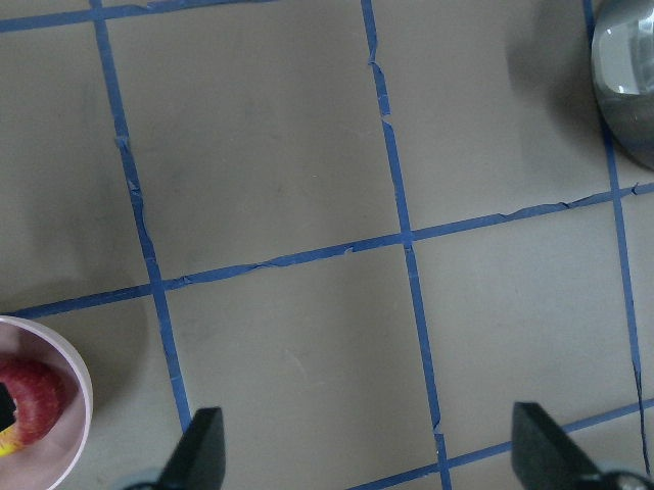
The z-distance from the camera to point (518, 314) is 0.485 m.
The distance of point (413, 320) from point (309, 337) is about 0.104 m.
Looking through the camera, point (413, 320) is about 0.464 m away.
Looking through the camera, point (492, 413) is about 0.487 m away.
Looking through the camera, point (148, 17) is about 0.403 m away.
